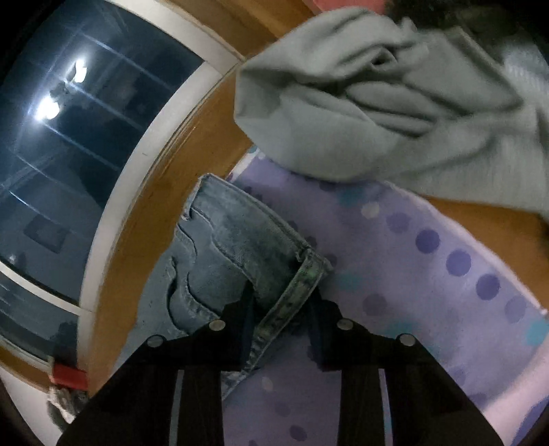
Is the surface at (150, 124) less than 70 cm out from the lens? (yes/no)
Yes.
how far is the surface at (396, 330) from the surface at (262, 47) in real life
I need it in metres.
Somewhere around 0.402 m.
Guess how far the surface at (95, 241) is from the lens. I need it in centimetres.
Depth: 36.0 cm.
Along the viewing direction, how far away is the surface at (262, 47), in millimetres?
That's 252 mm.
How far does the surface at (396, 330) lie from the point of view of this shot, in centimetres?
Somewhere near 9.7 cm.
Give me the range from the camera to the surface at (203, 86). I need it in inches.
That's 13.5 in.
